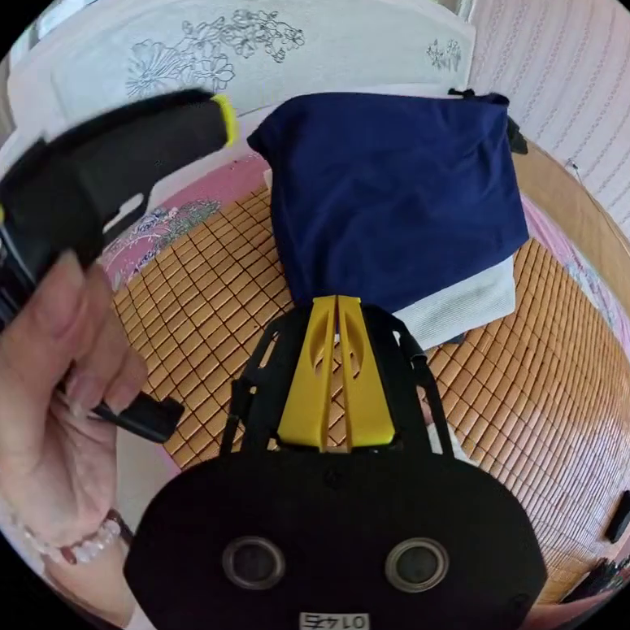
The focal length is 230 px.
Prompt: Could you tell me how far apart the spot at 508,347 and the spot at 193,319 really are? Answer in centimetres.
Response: roughly 35.7 centimetres

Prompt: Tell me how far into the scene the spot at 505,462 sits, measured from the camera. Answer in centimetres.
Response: roughly 15.7 centimetres

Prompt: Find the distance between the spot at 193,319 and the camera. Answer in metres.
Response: roughly 0.232 metres

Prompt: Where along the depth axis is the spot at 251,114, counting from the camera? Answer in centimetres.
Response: roughly 29.9 centimetres

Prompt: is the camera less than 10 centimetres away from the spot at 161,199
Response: no

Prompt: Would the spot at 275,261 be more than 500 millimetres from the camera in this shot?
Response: no

